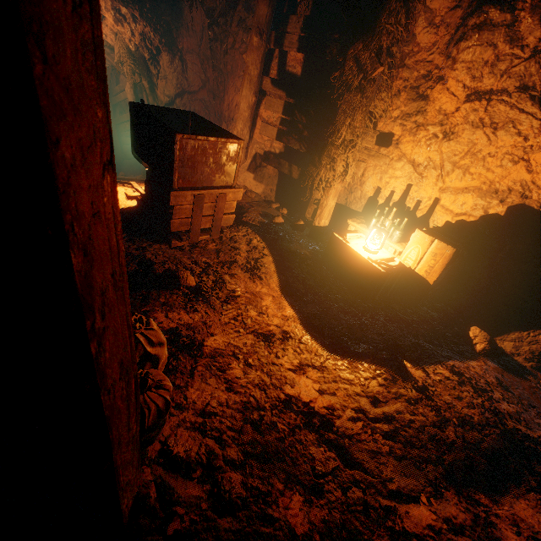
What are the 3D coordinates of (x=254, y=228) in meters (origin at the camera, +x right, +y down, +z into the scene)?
(-0.28, -0.75, 4.87)

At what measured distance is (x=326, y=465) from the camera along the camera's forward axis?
2061 millimetres

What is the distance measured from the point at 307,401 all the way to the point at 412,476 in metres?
0.93

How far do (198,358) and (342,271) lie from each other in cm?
257

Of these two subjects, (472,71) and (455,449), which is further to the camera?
(472,71)

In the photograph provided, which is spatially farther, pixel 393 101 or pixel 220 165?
pixel 393 101

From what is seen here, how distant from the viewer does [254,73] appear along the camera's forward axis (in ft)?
17.7

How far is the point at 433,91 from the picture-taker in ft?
12.3

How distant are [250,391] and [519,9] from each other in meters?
4.93

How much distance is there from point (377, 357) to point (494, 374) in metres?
1.56

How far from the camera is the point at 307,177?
545 cm

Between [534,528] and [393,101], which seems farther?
[393,101]

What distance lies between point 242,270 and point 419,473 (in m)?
2.88

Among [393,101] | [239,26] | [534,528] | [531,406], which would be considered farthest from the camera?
[239,26]

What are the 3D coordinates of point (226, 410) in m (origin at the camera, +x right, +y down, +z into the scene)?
(-0.37, 1.17, 2.26)

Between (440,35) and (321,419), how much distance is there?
4904 mm

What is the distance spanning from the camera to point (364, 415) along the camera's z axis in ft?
7.89

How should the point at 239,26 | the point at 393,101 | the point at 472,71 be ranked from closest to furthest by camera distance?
the point at 472,71, the point at 393,101, the point at 239,26

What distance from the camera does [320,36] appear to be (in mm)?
4723

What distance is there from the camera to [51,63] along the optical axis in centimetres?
40

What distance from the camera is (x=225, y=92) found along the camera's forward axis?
690 centimetres

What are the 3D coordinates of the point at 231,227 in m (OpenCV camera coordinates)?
(-0.69, -0.75, 4.72)

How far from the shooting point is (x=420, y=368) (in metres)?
2.96
